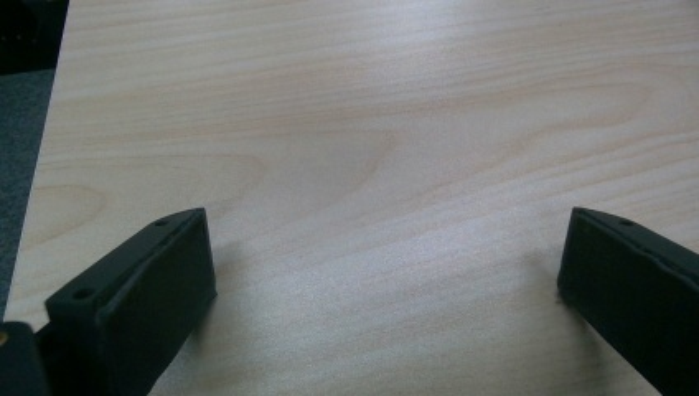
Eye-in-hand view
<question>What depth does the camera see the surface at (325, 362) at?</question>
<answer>3.5 in.</answer>
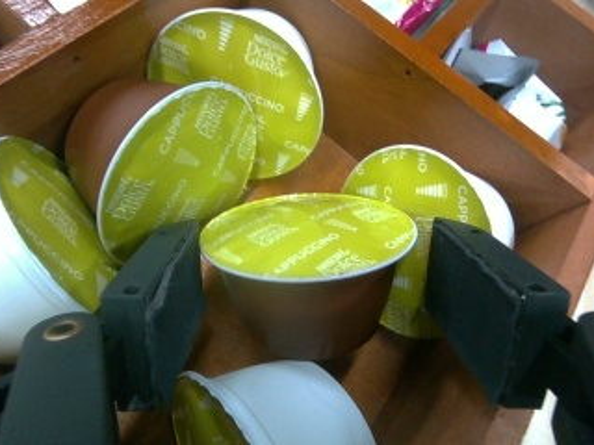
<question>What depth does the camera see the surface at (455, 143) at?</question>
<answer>4.7 in.</answer>
